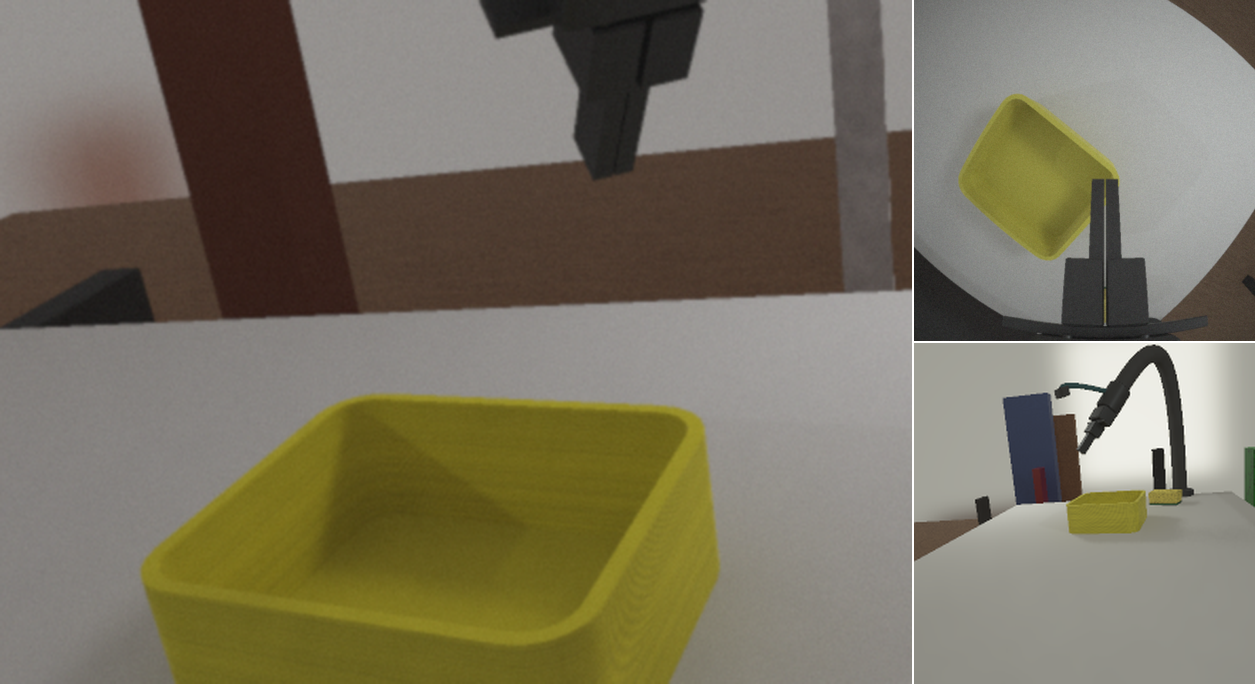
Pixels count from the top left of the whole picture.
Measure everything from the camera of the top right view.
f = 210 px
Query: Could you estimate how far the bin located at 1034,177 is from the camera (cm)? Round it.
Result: 34 cm
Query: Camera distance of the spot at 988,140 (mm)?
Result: 285 mm
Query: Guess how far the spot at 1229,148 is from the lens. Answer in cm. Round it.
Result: 30 cm
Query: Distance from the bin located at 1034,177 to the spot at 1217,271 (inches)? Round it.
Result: 65 in
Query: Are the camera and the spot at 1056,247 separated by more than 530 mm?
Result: no
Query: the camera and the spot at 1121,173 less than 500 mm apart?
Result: yes
